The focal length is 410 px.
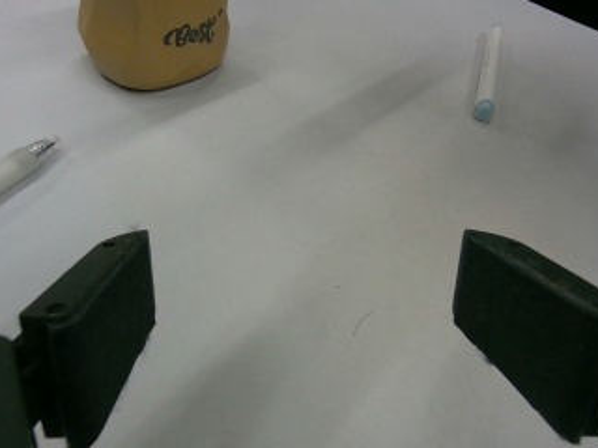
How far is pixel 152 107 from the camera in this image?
0.22 metres

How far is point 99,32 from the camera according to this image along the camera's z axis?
0.667ft

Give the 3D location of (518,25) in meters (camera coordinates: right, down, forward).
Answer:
(0.214, -0.195, 0.409)

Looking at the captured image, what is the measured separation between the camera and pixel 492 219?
0.22 meters

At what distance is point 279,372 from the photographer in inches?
5.62

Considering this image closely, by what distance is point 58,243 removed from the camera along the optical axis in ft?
0.51

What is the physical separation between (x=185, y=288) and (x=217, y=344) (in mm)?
26

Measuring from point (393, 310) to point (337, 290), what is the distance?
2.4cm

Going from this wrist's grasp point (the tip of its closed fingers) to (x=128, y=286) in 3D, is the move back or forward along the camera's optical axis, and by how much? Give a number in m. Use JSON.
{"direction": "back", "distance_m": 0.034}

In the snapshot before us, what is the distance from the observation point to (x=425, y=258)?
0.19 metres

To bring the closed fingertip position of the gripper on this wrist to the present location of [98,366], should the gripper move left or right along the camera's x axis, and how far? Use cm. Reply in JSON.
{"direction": "left", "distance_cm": 3.7}

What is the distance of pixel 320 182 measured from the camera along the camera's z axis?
20.9 centimetres

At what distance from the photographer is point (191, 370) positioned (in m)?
0.14

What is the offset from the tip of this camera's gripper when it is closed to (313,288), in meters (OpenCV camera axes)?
(0.003, 0.019, 0.054)

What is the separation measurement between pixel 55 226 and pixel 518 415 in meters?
0.19

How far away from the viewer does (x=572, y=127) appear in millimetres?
298

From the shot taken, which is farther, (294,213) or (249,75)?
(249,75)

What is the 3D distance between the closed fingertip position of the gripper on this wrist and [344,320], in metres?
0.06

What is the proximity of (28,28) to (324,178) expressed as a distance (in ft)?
0.69

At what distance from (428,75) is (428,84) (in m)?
0.01

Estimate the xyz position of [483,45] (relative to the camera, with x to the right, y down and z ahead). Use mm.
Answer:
(158, -154, 360)

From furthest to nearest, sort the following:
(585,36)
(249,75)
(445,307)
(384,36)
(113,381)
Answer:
1. (585,36)
2. (384,36)
3. (249,75)
4. (445,307)
5. (113,381)

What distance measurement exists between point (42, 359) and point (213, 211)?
0.407 ft

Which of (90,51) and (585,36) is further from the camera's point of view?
(585,36)

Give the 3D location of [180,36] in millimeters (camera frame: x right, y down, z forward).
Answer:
(-62, -98, 208)

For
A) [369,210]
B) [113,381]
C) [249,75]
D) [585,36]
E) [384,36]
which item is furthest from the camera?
[585,36]
